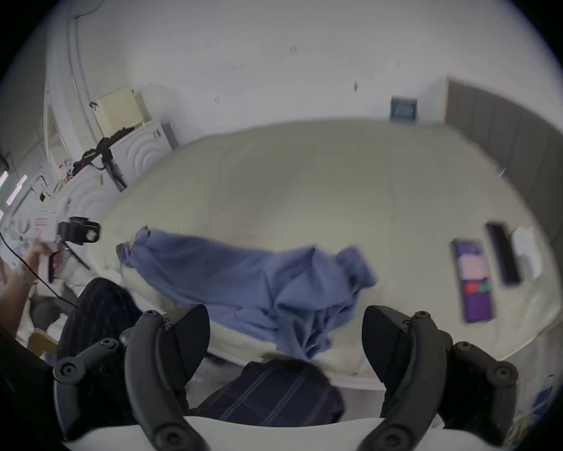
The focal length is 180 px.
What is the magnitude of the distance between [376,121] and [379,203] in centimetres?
75.4

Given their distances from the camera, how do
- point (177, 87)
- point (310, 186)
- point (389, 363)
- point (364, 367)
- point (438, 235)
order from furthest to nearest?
point (177, 87) > point (310, 186) > point (438, 235) > point (364, 367) > point (389, 363)

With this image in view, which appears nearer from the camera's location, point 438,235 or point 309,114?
point 438,235

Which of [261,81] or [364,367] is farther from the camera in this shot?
[261,81]

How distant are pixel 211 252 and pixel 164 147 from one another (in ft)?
5.093

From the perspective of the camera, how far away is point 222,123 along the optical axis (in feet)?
4.103

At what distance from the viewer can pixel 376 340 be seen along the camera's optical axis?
3.11 inches

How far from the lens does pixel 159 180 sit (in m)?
0.791

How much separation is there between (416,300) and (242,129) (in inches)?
56.71

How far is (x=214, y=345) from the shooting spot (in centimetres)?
25.2

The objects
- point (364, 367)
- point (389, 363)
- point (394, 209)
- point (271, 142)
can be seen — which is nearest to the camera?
point (389, 363)

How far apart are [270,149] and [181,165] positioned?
0.528m

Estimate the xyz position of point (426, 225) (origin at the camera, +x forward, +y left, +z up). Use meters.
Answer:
(0.288, -0.294, 0.001)

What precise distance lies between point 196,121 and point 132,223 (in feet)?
3.835

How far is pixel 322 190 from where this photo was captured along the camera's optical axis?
423 millimetres

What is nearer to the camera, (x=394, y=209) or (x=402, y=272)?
(x=402, y=272)

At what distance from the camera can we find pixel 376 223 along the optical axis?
0.325 metres

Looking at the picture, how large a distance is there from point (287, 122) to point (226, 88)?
1.750ft

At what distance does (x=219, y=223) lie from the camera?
41.5 cm

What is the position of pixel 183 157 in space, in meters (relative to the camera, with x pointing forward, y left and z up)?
(0.980, 0.623, 0.427)

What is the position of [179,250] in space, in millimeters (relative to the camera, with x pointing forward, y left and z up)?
(341, 217, -53)

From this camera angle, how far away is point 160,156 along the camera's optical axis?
1292mm

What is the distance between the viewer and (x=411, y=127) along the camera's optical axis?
0.669 metres
